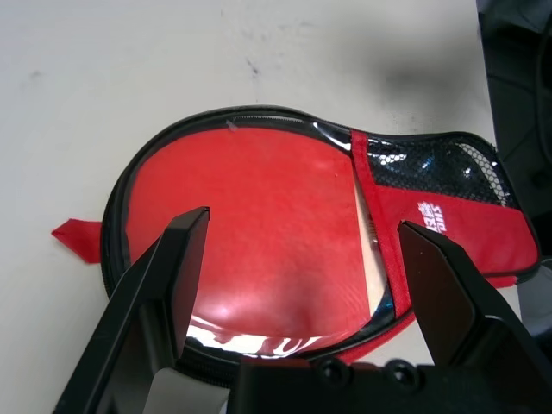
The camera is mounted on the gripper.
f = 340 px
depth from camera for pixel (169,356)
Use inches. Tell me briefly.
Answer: The distance between the lens and pixel (169,356) is 3.5 in.
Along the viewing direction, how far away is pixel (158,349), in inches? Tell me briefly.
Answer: Relative to the camera, pixel (158,349) sits at a depth of 3.3 in.
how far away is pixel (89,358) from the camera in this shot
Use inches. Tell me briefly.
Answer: Relative to the camera, pixel (89,358) sits at a depth of 2.5 in.
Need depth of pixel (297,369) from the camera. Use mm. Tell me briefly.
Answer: The camera sees pixel (297,369) at a depth of 61 mm.
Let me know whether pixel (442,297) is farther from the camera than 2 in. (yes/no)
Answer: yes
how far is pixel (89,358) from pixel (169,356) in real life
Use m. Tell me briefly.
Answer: A straight line from pixel (169,356) to pixel (89,358) would be 0.028 m long.
